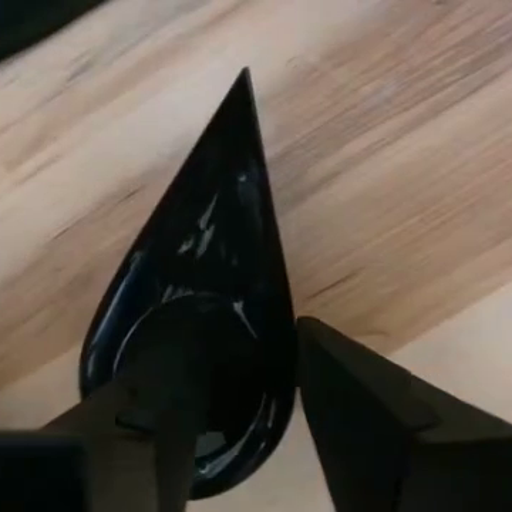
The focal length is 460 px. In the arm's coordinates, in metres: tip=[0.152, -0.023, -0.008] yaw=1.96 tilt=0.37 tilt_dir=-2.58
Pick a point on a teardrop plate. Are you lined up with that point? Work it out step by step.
Teardrop plate: pixel (214, 270)
Going straight down, the gripper lands at: (251, 341)
Gap right in the picture ≈ -0.009 m
Gap up in the picture ≈ 0.017 m
Picture right, in the arm's axes = (cos(yaw), sin(yaw)) = (cos(1.96), sin(1.96)) = (-0.379, 0.925)
Picture up, in the arm's axes = (-sin(yaw), cos(yaw)) = (-0.925, -0.379)
Move = gap right * picture right + gap up * picture up = -0.009 * (-0.379, 0.925) + 0.017 * (-0.925, -0.379) = (-0.012, -0.015) m
Goal = tip + move = (0.152, -0.023) + (-0.012, -0.015) = (0.140, -0.038) m
Distance to move = sqrt((-0.012)^2 + (-0.015)^2) = 0.019 m
Lined up (within 0.02 m)? 0.019 < 0.02, so yes
